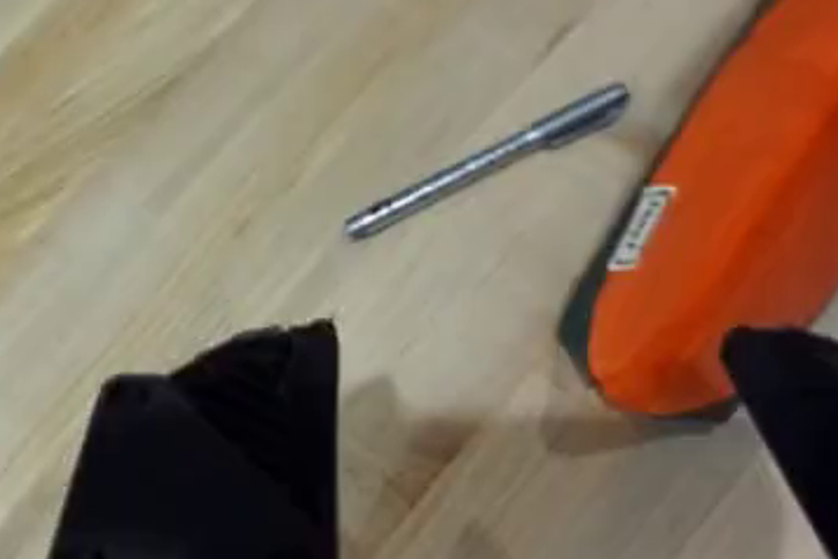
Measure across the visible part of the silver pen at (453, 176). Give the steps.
True size ≈ 14.1 cm
Edge pixels: (345, 227), (627, 96)
Size in pixels = √((627 - 345)² + (227 - 96)²) = 311 px
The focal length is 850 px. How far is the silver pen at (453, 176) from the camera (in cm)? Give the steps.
Depth = focal length × true size / size in pixels = 850 × 14.1 / 311 = 38.5 cm
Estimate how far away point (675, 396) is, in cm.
31.1
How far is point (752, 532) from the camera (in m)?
0.340
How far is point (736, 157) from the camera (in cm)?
30.3
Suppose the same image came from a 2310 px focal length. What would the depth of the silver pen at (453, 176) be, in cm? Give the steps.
Depth = focal length × true size / size in pixels = 2310 × 14.1 / 311 = 104.7 cm
